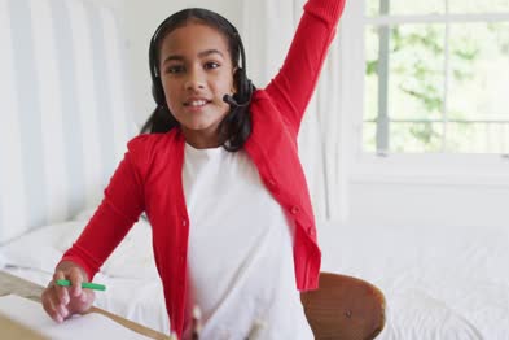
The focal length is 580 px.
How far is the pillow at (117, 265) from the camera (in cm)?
187.4
